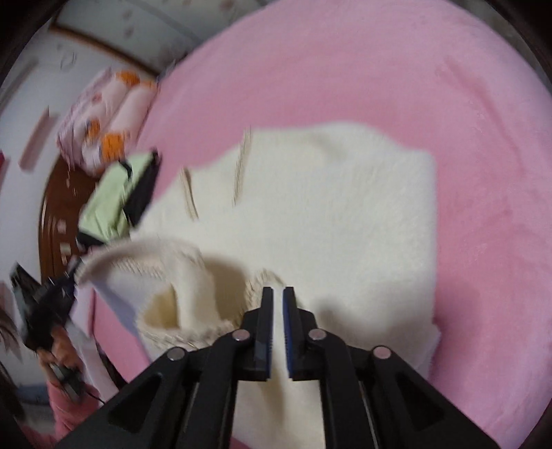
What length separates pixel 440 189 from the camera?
137 millimetres

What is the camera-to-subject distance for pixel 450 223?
0.13 meters

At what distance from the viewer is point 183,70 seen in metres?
0.77

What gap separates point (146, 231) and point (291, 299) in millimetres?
362

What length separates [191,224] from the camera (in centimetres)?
27.8

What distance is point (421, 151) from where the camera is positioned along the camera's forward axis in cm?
14.9

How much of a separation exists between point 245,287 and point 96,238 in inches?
18.22

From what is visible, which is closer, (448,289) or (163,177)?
(448,289)

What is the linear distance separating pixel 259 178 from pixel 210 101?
13.59 inches

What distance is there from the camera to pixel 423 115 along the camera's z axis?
150 mm

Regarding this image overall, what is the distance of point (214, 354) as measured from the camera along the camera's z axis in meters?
0.07

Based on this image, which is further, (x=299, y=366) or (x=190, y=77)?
(x=190, y=77)

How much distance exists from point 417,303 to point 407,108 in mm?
191

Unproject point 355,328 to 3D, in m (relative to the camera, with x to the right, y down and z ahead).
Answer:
(0.061, 0.070, 0.142)

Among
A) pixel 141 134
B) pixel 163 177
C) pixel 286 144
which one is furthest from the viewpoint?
pixel 141 134

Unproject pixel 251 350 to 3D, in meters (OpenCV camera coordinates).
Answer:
(-0.010, 0.045, 0.074)

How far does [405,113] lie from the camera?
163mm

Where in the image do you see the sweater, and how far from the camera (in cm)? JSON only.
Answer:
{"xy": [328, 207], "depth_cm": 17.1}
